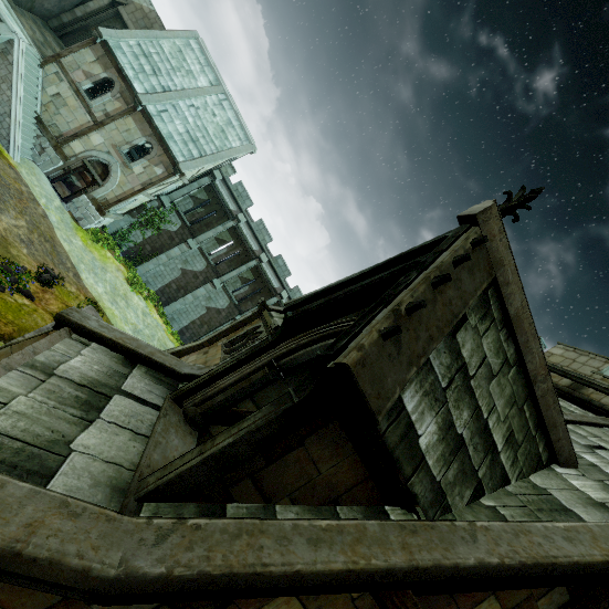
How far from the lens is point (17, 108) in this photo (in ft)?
67.2

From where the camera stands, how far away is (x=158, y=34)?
2508cm

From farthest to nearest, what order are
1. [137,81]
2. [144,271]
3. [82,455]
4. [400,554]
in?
[144,271] → [137,81] → [82,455] → [400,554]

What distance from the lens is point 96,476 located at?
3.53 meters

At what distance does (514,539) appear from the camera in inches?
145

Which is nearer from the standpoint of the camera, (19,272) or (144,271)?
(19,272)

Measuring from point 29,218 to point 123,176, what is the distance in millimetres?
7216

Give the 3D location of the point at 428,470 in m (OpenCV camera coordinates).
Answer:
(1.46, 1.96, 3.99)

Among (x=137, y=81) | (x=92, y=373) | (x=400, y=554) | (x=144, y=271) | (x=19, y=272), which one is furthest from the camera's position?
(x=144, y=271)

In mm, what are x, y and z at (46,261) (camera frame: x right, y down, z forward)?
(-12424, -2020, 17991)

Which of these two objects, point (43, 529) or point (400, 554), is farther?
point (400, 554)

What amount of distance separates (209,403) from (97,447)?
1.86 meters

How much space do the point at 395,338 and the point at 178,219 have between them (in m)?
29.1

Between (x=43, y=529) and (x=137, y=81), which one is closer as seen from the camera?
(x=43, y=529)

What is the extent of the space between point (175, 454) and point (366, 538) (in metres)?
2.66

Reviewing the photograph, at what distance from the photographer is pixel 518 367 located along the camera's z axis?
5.53m

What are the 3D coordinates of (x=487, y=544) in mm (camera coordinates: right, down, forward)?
(1954, 2554, 3526)

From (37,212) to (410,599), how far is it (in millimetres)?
23550

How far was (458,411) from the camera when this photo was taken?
4.42 metres

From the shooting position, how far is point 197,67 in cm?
2681

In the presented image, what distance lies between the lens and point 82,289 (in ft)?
64.2

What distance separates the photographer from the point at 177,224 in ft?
97.2

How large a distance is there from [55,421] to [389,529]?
3.75 metres
